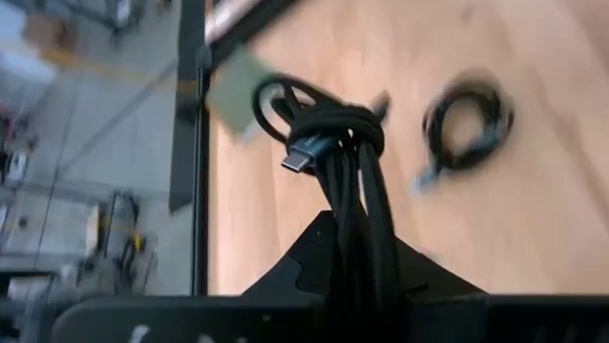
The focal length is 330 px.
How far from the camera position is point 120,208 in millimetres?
2689

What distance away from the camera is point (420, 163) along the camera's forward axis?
35.0 centimetres

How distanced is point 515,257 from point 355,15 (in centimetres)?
37.4

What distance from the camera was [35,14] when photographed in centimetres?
452.0

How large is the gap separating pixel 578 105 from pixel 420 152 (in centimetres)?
13.8

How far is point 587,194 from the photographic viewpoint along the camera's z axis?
0.253m

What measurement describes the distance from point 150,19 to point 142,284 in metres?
2.930

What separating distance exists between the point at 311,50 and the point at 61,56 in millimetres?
5658

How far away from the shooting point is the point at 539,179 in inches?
10.88

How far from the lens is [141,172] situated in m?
2.749

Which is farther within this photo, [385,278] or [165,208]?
[165,208]

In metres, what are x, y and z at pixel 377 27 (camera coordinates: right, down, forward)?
(0.099, -0.194, 0.441)

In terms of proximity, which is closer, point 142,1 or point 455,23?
point 455,23

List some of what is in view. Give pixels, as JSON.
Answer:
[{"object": "plug", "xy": [299, 159]}, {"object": "black coiled USB-C cable", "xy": [340, 138]}]

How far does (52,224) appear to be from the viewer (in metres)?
2.807

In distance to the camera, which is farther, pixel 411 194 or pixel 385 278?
pixel 411 194

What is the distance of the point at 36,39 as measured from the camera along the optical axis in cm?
454.0

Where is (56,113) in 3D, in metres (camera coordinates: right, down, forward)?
(-3.295, -0.767, 4.404)
